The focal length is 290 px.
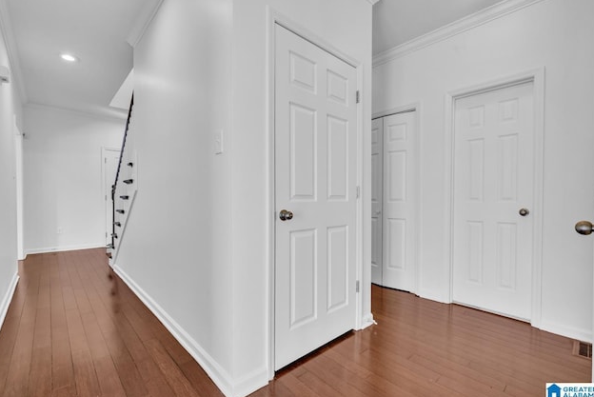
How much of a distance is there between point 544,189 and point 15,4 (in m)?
4.62

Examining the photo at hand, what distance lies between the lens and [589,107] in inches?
81.3

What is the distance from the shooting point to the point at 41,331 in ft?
7.12

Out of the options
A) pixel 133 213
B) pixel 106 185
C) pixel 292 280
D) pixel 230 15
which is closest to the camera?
pixel 230 15

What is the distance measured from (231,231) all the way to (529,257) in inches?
95.5

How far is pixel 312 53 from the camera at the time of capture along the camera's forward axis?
1879mm

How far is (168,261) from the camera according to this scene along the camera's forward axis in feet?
7.57

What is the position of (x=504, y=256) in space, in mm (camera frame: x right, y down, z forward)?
(1786, 499, 2531)

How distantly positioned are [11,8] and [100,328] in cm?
287

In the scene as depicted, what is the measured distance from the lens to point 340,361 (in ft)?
5.95

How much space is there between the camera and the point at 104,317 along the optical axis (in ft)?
7.95

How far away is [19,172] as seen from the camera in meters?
4.62

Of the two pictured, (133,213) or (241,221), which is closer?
(241,221)

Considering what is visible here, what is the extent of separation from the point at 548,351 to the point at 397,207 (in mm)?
1667

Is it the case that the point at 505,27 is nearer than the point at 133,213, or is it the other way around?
the point at 505,27

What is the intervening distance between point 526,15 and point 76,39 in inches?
165

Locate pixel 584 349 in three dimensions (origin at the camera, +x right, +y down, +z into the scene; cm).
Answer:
(191, 101, 196)

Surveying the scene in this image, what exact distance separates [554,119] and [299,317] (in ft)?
7.76

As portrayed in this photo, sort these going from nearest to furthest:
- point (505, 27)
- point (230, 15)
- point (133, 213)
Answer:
point (230, 15) → point (505, 27) → point (133, 213)

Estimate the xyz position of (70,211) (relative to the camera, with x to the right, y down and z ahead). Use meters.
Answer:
(-4.28, 0.25, 5.51)

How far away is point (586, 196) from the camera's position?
2.08 metres

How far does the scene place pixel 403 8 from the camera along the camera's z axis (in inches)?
101

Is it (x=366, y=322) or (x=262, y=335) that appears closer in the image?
(x=262, y=335)
